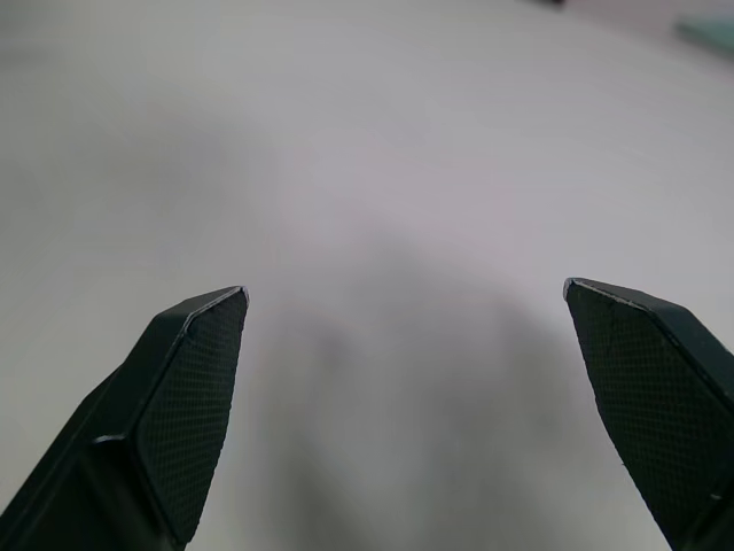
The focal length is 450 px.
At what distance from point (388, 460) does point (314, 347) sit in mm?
39

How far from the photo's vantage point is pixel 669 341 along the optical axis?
67 mm

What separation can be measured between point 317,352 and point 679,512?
3.66 inches

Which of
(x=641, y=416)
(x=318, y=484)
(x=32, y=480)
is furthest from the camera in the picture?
(x=318, y=484)

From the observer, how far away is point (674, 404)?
0.216 feet

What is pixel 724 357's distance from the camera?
0.06m

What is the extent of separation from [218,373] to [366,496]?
2.12 inches

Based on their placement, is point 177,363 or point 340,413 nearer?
point 177,363

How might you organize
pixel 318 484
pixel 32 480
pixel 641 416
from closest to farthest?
pixel 32 480
pixel 641 416
pixel 318 484

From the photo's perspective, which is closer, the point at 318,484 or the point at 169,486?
the point at 169,486

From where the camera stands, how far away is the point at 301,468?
11.3 centimetres

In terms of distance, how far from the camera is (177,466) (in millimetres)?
65

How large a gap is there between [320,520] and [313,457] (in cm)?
1.5

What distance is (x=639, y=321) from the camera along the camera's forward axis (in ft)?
0.24

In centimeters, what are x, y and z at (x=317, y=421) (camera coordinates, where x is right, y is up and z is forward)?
(-1.2, -3.9, 12.2)

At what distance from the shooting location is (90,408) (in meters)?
0.06

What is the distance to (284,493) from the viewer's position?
10.8 cm

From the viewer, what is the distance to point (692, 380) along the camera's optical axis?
6.2 centimetres

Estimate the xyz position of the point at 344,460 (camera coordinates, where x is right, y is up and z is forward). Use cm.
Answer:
(-0.4, -4.8, 11.7)

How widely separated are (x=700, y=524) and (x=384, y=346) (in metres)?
0.09

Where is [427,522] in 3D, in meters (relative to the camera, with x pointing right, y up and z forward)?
(0.015, -0.058, 0.106)

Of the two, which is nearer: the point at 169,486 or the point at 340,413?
the point at 169,486
